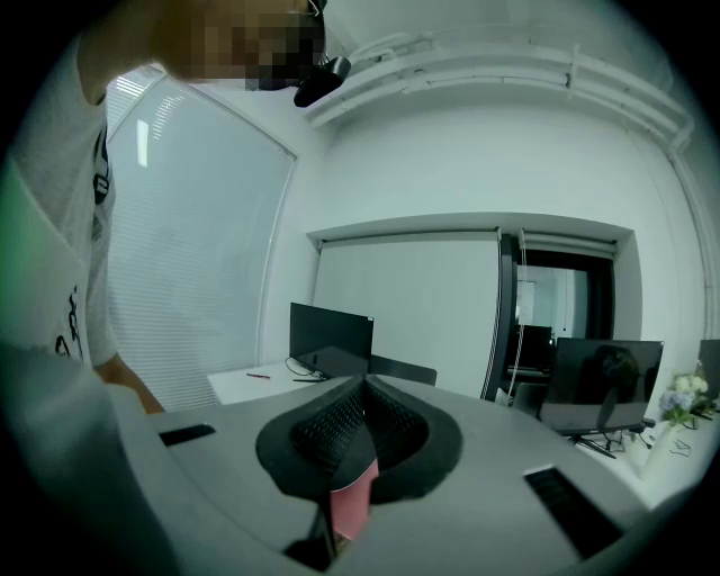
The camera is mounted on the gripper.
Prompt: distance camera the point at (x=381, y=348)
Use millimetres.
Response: 1058

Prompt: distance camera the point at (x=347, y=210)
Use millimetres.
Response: 1164

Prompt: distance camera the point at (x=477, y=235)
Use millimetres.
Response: 886

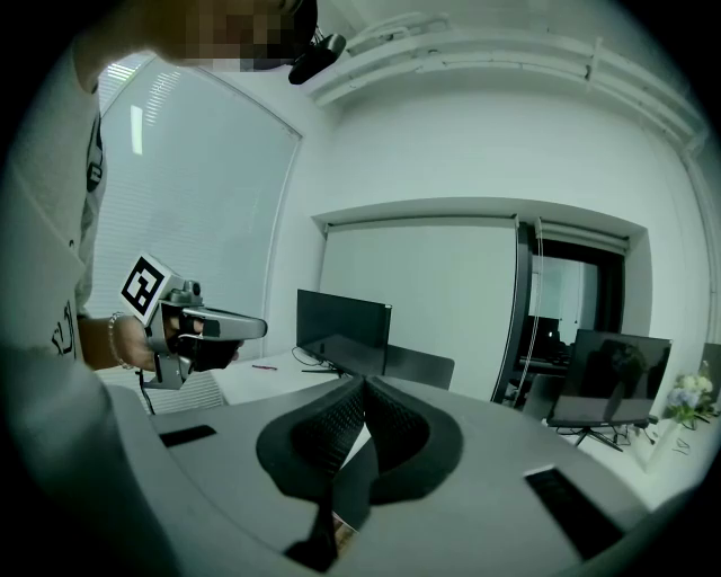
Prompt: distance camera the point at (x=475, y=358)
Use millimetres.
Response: 803

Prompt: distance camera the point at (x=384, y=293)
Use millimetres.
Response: 1095

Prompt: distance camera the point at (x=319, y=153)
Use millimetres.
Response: 1220

